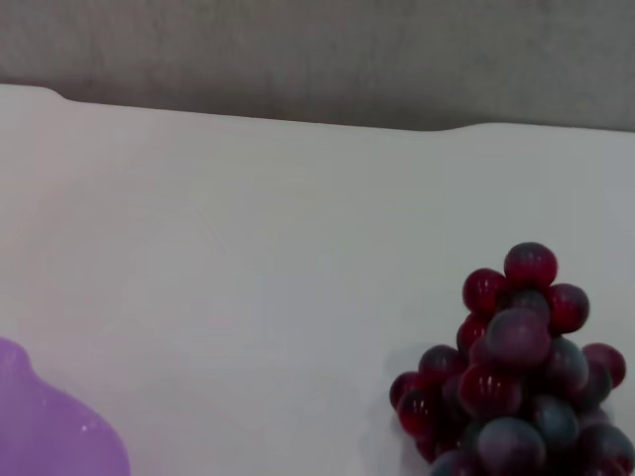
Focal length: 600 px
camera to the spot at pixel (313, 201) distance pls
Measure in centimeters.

39.5 cm

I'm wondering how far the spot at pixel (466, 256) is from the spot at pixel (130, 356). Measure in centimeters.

18.7 cm

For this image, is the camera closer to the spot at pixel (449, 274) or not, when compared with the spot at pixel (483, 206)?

yep

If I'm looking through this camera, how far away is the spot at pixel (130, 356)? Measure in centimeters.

28.9 cm

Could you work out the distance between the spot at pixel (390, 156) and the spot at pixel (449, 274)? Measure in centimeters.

13.6 cm

